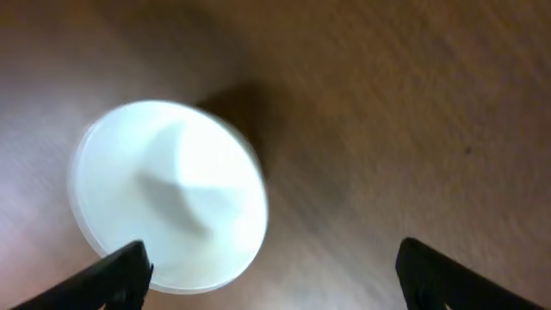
gap between jaw tips and the white dish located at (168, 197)?
A) 0.619 metres B) 0.142 metres C) 0.068 metres D) 0.297 metres
=> B
